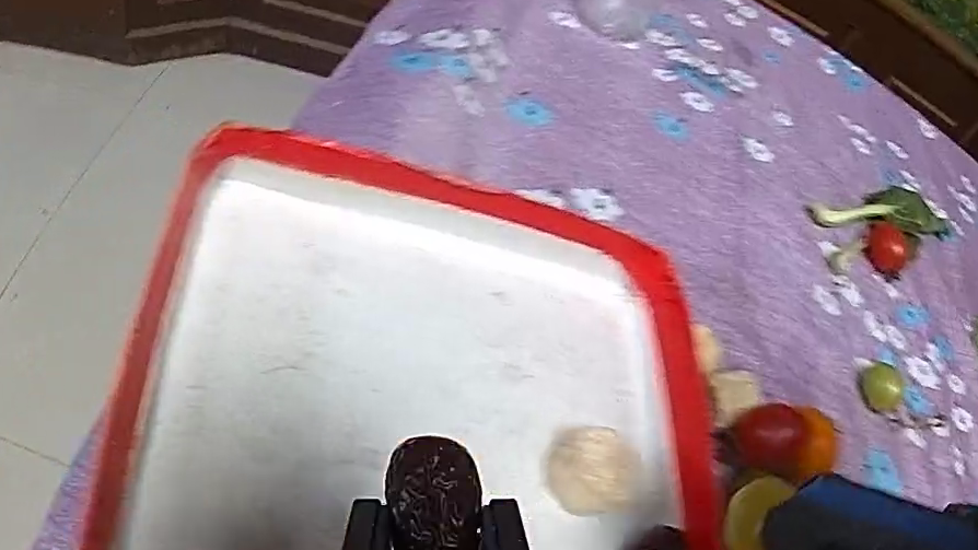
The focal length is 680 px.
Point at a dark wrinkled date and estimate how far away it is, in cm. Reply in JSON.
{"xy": [431, 513], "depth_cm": 11.6}
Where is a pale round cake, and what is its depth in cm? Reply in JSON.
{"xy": [593, 469], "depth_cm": 22.6}
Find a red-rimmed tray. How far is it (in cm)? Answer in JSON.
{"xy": [419, 184], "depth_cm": 26.2}
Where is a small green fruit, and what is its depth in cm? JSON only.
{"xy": [883, 386], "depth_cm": 31.1}
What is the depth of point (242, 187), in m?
0.26
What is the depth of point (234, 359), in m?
0.23
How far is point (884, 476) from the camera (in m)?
0.30
